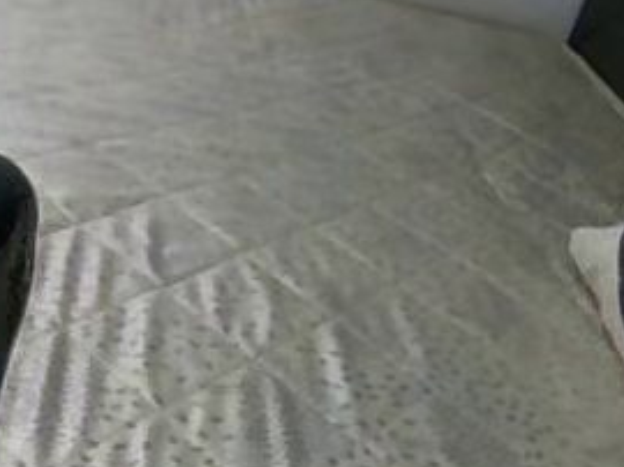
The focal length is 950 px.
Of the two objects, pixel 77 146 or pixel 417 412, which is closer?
pixel 417 412

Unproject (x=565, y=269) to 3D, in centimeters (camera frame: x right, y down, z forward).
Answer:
(25.1, 3.4, 95.1)

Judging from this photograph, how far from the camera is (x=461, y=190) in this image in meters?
1.02

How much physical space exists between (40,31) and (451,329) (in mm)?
563

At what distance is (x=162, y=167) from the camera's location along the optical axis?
0.87 meters

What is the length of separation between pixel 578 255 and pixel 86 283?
47.5 centimetres

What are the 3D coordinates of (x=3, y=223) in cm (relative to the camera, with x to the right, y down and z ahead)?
(-3.0, -0.1, 8.9)

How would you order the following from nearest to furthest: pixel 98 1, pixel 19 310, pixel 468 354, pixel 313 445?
pixel 19 310, pixel 313 445, pixel 468 354, pixel 98 1

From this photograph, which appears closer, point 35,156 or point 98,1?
point 35,156

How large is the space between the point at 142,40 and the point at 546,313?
0.56 m

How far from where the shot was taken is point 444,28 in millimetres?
1454

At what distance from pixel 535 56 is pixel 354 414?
0.95 metres

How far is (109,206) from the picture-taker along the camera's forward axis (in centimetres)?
78.6

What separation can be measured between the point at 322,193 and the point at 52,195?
269 mm

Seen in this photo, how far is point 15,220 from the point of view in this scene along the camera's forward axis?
93 mm

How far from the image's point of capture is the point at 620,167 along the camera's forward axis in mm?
1205

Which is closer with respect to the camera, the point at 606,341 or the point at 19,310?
the point at 19,310

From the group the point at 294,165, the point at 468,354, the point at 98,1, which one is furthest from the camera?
the point at 98,1

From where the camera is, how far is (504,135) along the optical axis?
3.882 ft

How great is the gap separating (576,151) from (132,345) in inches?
29.13

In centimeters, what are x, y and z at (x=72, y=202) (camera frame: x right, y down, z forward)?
(-20.0, -2.7, 77.7)

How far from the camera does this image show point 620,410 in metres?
0.79

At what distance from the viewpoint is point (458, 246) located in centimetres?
92.3
